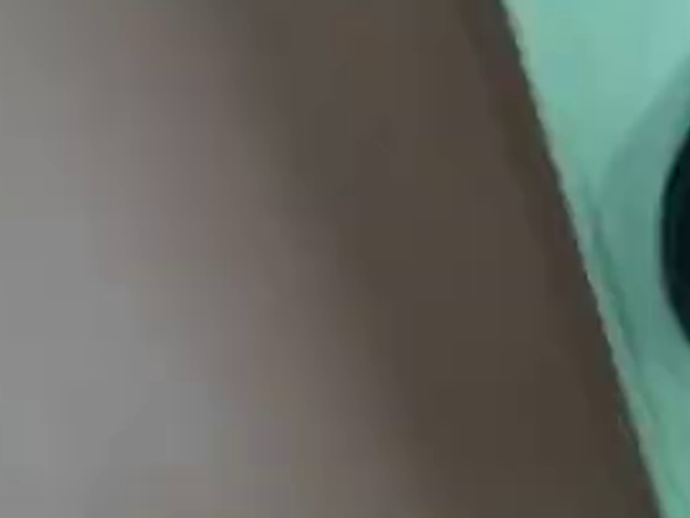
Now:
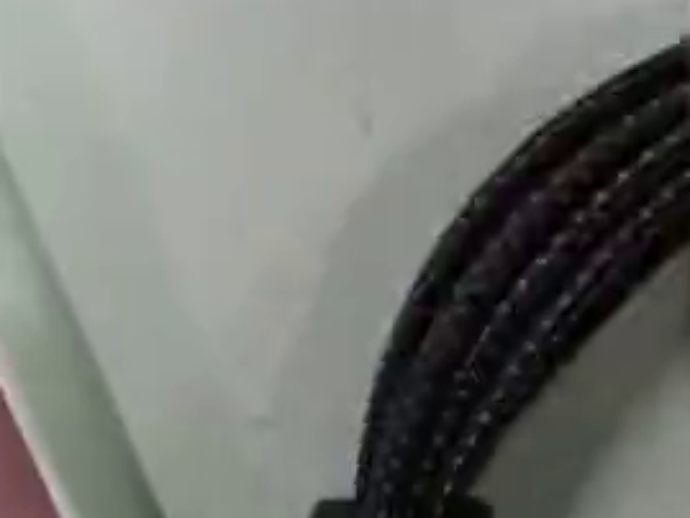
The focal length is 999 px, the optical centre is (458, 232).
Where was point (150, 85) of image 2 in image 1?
out of view
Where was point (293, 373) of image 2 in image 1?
[626, 100]
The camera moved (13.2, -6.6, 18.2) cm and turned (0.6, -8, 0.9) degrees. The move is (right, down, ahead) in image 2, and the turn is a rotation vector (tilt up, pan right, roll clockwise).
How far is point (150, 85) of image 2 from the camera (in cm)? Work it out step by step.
Match in image 1: out of view, so can't triangulate
Depth by eye ≈ 14.8 cm
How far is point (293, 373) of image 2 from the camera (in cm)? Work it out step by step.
Match in image 1: (626, 100)
Lens distortion: small
Without the rotation = (626, 100) rotated by (-0.6, 8, -0.9) degrees = (771, 103)
Disparity in x = 771 − 293 = 478 px
Pixels from centre = 771 − 458 = 313 px
Depth = (focal length × move right − pixels from centre × move ahead) ÷ disparity = (999 × 13.2 − 313 × 18.2) ÷ 478 = (13186.8 − 5696.6) ÷ 478 = 7490.2 ÷ 478 = 15.7 cm
